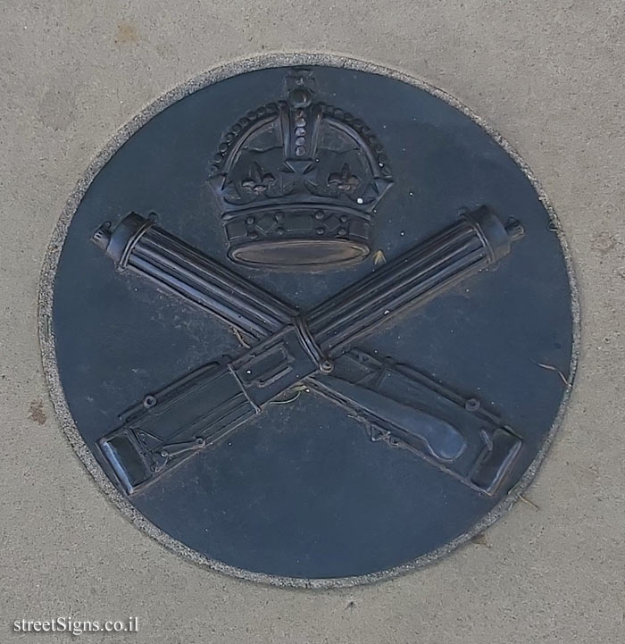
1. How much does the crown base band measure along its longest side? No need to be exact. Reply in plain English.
12 cm end to end.
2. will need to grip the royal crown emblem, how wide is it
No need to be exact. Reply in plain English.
15 cm or so.
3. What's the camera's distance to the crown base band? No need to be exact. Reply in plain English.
It's 86 cm away.
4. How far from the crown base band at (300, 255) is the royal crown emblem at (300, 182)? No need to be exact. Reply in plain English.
About 6 cm.
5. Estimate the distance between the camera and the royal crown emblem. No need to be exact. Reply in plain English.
About 85 cm.
